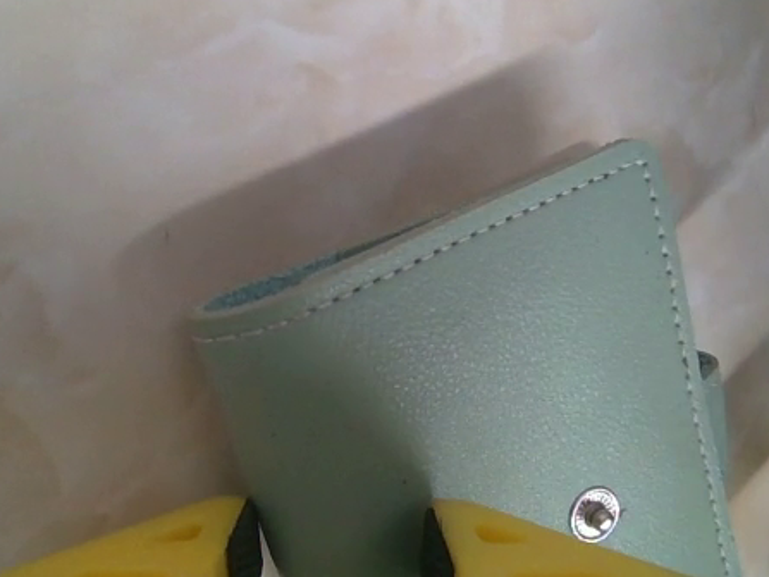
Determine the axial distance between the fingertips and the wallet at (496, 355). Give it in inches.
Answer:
0.4 in ahead.
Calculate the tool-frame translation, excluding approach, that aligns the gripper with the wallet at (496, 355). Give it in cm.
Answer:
You'd move 2.1 cm to the right and 2.2 cm up.
